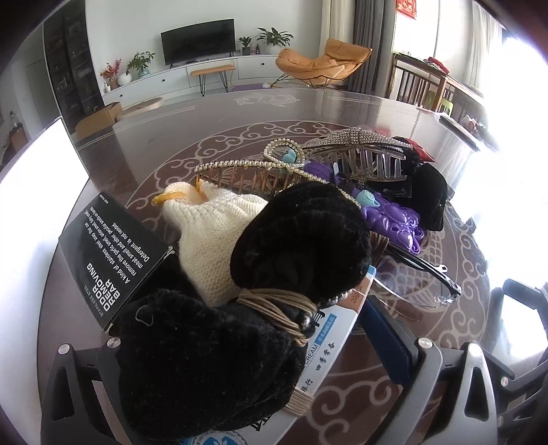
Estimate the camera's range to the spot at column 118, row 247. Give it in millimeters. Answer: 108 millimeters.
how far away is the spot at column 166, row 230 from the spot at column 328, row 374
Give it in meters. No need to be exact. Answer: They're about 0.15 meters apart.
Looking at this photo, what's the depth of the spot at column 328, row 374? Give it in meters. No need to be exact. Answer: Close to 0.09 meters.
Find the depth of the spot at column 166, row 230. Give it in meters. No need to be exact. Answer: I'd estimate 0.15 meters.
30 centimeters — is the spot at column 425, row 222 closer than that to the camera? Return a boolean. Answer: True
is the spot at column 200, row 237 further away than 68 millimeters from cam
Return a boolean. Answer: True
